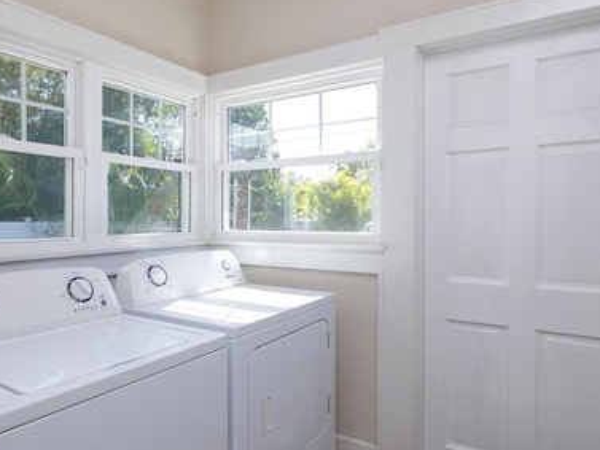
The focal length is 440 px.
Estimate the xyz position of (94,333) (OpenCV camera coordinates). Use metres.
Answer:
(-0.69, 0.36, 1.43)

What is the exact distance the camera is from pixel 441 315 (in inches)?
81.4

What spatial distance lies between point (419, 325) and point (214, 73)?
188 cm

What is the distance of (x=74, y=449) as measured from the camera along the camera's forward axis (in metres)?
0.97

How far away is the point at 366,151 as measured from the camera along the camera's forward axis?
223 cm

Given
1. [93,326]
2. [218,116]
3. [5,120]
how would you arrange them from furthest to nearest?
[218,116], [5,120], [93,326]

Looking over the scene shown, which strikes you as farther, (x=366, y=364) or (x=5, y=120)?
(x=366, y=364)

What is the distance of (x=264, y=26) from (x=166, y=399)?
208 cm

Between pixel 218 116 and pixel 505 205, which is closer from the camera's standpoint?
pixel 505 205

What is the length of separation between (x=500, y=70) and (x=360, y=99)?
2.16ft

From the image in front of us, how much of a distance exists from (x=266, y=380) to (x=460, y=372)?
0.96 m

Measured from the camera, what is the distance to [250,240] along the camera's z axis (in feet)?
8.45

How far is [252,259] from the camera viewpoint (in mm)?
2488

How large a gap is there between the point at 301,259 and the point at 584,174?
51.2 inches

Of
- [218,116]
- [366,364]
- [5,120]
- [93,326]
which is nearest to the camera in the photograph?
[93,326]

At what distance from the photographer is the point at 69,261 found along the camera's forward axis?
196cm

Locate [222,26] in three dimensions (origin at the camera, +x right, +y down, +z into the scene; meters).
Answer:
(-0.48, -1.22, 2.67)

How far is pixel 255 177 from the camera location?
2.62m

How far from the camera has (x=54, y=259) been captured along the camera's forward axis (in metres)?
1.89

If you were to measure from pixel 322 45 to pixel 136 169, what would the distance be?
119cm

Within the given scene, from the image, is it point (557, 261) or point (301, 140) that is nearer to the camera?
point (557, 261)

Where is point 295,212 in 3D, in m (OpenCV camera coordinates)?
(-0.03, -0.07, 2.47)

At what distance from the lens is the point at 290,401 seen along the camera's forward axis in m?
1.73
